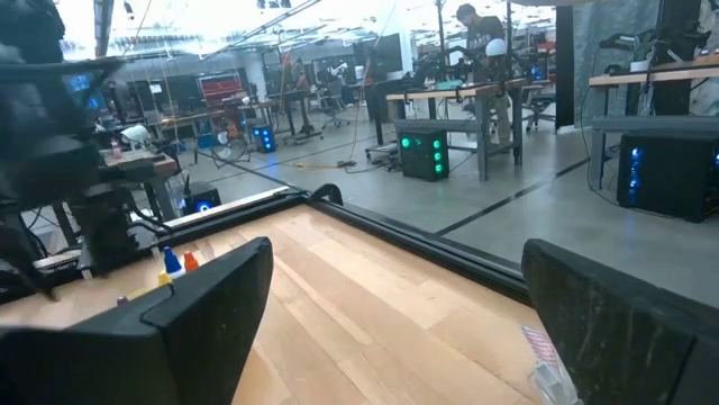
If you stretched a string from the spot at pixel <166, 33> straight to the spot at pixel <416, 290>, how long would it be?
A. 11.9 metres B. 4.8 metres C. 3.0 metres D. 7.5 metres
B.
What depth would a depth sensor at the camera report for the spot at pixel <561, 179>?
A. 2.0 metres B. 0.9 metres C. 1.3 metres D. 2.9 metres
D.
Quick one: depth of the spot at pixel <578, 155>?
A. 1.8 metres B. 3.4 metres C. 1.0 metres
B.
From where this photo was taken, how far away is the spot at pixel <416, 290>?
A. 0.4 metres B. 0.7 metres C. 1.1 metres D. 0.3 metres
A.
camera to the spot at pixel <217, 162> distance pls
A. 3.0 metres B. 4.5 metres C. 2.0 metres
B.
